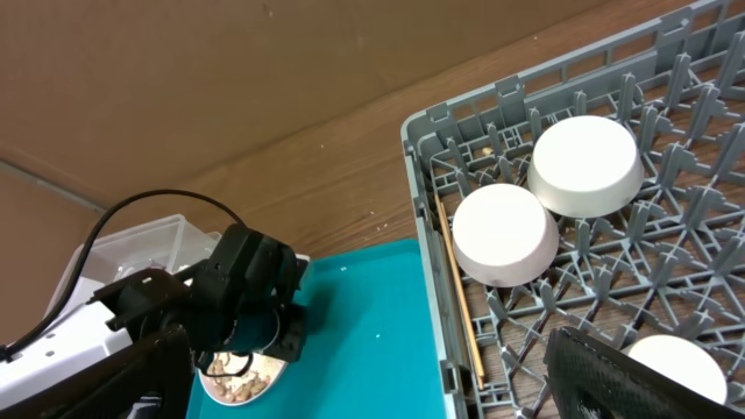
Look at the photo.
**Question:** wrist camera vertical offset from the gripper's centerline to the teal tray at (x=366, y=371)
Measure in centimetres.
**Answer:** down 32.3

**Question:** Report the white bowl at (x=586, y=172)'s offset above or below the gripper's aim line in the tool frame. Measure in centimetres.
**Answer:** down 5.7

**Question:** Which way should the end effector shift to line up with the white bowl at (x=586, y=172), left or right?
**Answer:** right

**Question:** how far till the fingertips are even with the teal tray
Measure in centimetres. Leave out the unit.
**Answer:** 28.3

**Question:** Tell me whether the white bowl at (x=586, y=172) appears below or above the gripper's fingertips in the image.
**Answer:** above

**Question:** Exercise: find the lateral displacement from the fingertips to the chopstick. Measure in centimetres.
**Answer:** right 9.6

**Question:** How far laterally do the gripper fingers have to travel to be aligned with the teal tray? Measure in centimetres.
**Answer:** left 0.6

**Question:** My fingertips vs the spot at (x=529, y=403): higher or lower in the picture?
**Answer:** higher

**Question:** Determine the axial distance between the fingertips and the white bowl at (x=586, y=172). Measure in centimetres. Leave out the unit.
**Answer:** 30.0

